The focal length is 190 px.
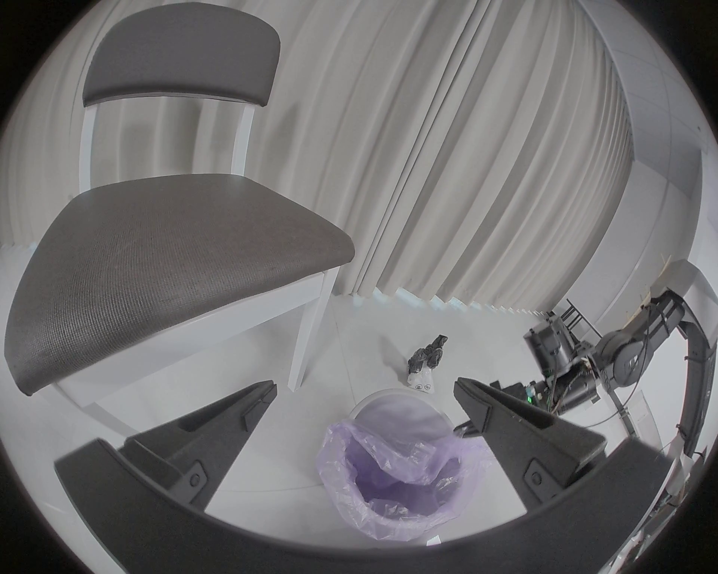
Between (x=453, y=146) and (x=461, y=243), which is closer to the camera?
(x=453, y=146)

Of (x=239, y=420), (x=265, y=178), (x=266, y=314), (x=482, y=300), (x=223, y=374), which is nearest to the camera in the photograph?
(x=239, y=420)

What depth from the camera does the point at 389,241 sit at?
747mm

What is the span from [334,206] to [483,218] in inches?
29.92

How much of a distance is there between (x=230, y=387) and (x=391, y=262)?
780 millimetres

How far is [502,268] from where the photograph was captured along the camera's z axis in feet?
3.72

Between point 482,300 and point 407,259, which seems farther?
point 482,300

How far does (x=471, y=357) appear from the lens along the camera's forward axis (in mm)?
852

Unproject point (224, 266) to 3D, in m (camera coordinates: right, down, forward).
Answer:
(-0.099, -0.016, 0.125)

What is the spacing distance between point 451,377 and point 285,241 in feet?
2.65

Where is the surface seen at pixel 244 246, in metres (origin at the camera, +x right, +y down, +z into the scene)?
(-0.098, -0.036, 0.148)

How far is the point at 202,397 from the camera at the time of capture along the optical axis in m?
0.35

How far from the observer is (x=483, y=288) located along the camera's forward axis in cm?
123.9

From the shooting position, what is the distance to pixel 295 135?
17.91 inches

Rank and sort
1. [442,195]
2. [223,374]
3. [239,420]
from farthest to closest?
[442,195] → [223,374] → [239,420]

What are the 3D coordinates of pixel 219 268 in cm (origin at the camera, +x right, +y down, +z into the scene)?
(-10.1, -1.4, 12.1)

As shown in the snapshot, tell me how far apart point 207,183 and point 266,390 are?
356 mm

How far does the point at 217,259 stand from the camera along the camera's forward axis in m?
0.12

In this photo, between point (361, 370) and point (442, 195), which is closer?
point (361, 370)

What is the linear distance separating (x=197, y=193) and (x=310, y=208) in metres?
0.51

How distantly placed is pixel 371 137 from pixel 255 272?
0.60 metres

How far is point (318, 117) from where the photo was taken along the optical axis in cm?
45.3

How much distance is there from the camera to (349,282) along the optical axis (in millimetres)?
815
